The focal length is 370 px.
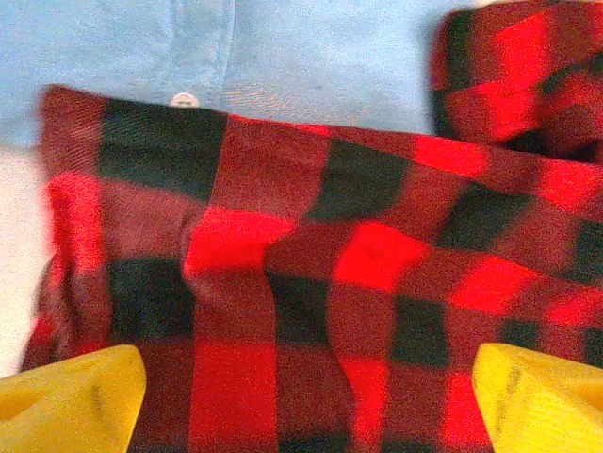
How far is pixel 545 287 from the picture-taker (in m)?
0.222

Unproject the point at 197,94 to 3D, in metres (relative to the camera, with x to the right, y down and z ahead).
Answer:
(-0.042, -0.053, 0.149)

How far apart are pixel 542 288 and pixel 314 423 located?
0.518 ft

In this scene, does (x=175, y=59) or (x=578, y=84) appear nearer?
(x=175, y=59)

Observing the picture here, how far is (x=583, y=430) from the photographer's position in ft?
0.193

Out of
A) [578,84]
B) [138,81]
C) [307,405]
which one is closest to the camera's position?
[138,81]

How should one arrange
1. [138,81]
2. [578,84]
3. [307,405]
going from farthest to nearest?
1. [578,84]
2. [307,405]
3. [138,81]

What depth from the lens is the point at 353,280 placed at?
20.0 cm

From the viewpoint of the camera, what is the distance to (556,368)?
0.074 m

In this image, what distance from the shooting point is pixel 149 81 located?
0.471ft

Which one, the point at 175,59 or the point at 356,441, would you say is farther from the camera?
the point at 356,441

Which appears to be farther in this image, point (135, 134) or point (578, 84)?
point (578, 84)

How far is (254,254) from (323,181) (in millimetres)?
47

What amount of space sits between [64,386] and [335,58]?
15.7cm

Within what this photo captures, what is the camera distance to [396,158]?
0.579 ft

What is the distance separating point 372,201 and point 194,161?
0.280 ft

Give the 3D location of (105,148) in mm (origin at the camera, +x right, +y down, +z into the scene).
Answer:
(-78, -31, 146)

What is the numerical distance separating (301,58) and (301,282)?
106 millimetres

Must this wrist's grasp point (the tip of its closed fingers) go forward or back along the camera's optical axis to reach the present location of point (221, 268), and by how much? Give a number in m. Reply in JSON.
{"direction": "forward", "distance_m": 0.080}

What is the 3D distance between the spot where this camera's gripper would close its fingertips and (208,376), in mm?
88

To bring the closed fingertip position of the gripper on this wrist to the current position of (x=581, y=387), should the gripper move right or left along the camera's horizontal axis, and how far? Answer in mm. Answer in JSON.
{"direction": "right", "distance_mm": 51}

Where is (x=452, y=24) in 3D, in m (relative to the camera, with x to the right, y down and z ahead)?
(0.078, -0.104, 0.190)

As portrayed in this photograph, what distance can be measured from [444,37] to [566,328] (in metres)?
0.206

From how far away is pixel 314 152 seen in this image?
16.4 cm

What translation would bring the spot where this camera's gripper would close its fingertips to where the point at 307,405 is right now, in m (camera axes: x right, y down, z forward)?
(0.001, 0.049, 0.080)

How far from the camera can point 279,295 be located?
0.603 feet

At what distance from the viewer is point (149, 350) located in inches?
6.31
